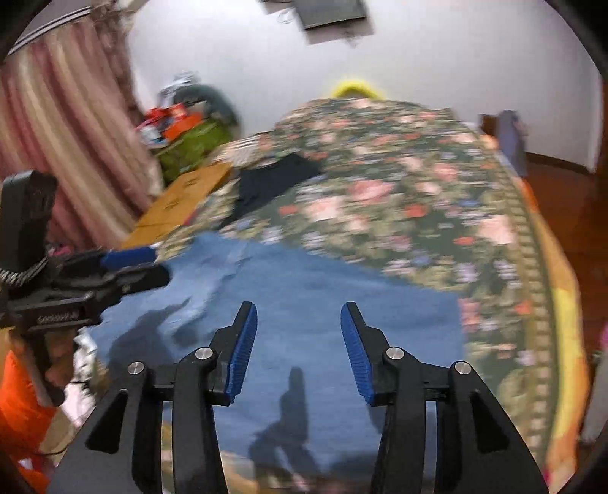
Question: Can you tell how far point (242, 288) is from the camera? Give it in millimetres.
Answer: Looks like 254 mm.

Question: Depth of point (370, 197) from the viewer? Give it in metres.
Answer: Estimated at 0.346 m.

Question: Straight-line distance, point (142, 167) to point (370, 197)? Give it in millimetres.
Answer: About 1776 mm, straight-line.

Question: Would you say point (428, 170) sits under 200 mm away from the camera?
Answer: no

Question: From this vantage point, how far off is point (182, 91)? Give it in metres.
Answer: Point (182, 91) sits about 1.261 m away.

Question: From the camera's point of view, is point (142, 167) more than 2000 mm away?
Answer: no

